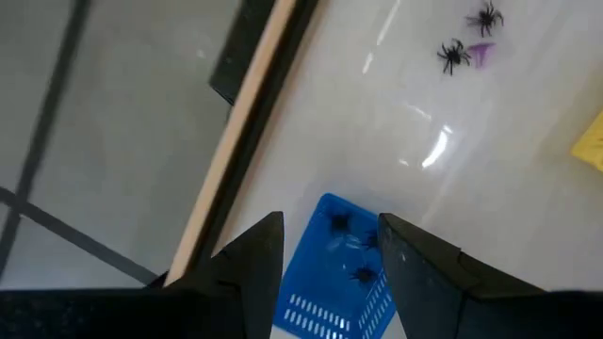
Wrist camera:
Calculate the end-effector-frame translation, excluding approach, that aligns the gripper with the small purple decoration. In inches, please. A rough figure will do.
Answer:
Go 7 inches to the right and 3 inches up.
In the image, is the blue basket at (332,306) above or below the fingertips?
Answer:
The blue basket at (332,306) appears below the fingertips in the image.
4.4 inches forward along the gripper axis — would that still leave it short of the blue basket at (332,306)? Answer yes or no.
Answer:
Yes.
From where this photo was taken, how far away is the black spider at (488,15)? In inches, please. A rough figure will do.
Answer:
It's about 12 inches away.
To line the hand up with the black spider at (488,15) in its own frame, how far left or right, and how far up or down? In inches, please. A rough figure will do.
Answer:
To line the gripper up with the black spider at (488,15) in its own frame, it should move 7 inches to the right and 4 inches up.
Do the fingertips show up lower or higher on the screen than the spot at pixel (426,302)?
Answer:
In the image, the fingertips appear higher than the spot at pixel (426,302).
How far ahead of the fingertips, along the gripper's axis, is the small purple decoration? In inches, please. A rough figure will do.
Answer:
About 9 inches along the axis.
